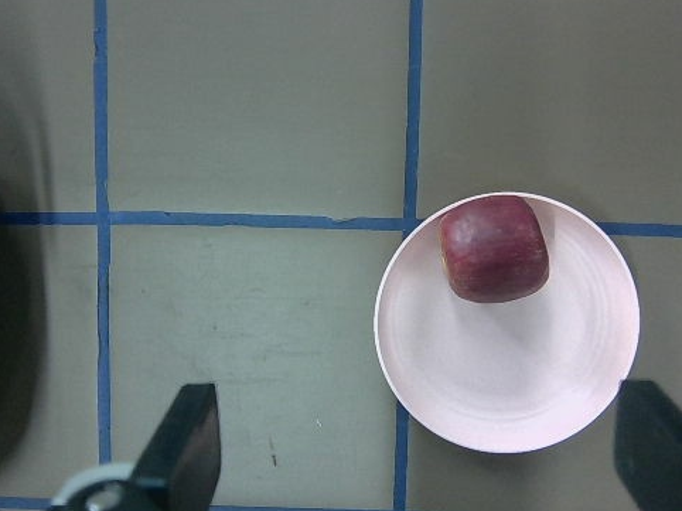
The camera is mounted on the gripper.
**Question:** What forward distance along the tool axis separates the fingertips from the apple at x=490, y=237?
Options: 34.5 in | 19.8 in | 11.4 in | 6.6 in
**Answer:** 11.4 in

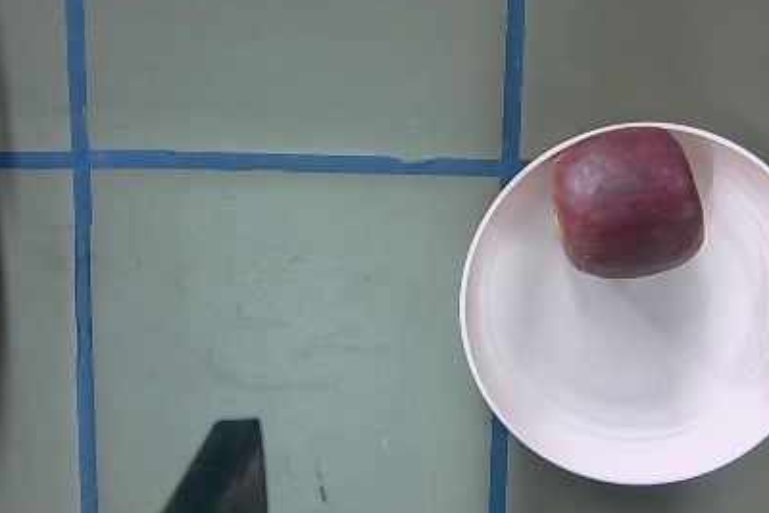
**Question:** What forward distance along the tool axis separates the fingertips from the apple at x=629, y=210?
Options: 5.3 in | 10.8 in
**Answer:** 10.8 in

